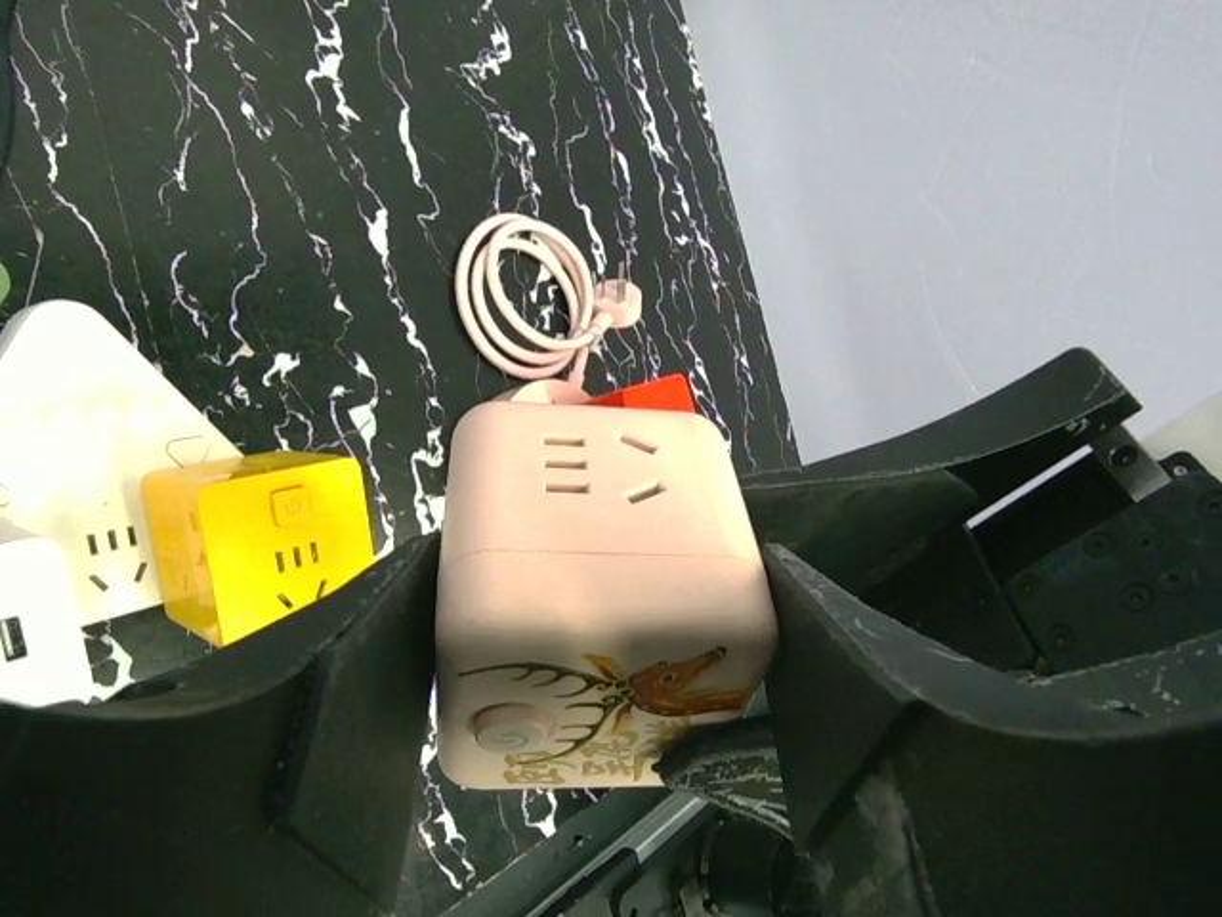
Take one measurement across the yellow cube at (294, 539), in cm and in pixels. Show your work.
Actual size ≈ 8.0 cm
Endpoints: (155, 565), (369, 525)
Apparent size = √((369 − 155)² + (565 − 525)²) = 218 px
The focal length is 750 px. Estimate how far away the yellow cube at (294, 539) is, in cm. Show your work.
Depth = focal length × actual size / apparent size = 750 × 8.0 / 218 = 27.5 cm
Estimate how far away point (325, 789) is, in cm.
8.4
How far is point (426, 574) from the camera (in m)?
0.130
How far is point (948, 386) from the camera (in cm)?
64.8
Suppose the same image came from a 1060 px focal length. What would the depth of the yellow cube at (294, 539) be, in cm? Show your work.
Depth = focal length × actual size / apparent size = 1060 × 8.0 / 218 = 38.9 cm
